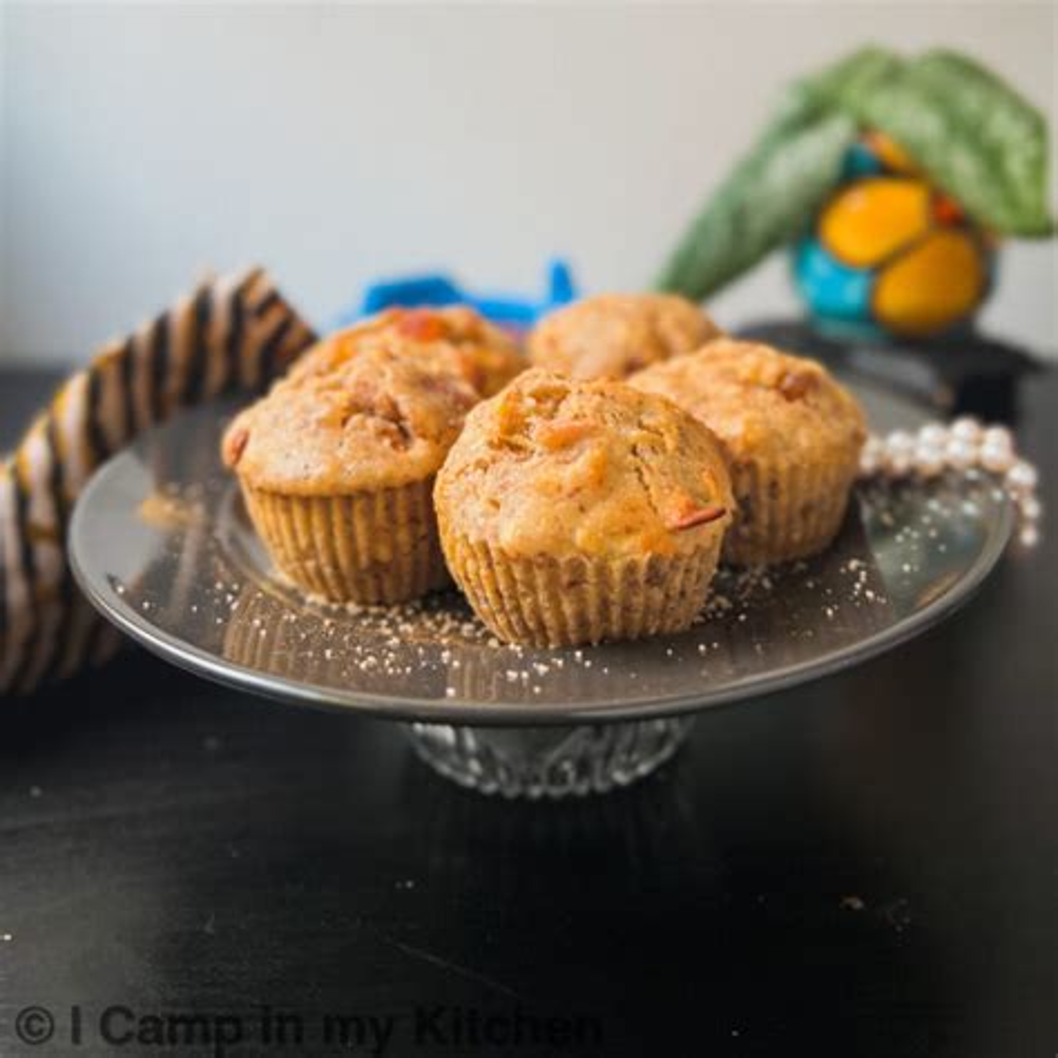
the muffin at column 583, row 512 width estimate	6.9 centimeters
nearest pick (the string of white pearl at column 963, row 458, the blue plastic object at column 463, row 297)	the string of white pearl
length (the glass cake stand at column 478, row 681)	21.6 centimeters
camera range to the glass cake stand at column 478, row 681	47.3 centimeters
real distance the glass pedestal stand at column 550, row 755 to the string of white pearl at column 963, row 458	14.4 centimeters
